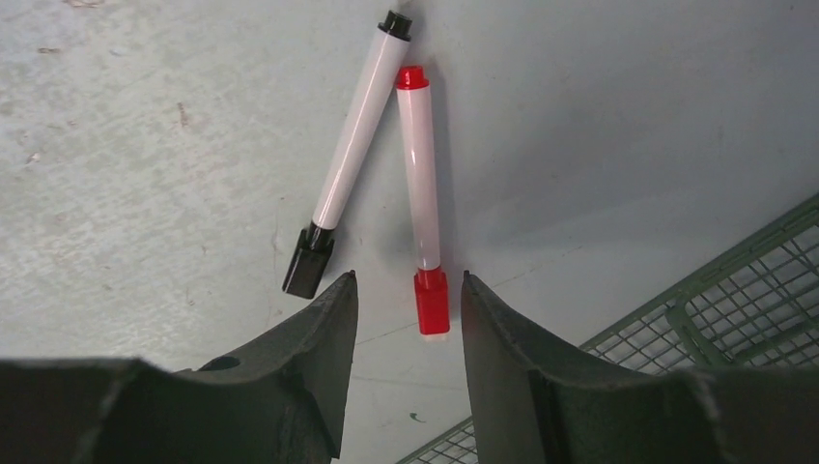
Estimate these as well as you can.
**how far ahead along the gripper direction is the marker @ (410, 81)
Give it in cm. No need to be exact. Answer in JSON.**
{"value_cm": 3}

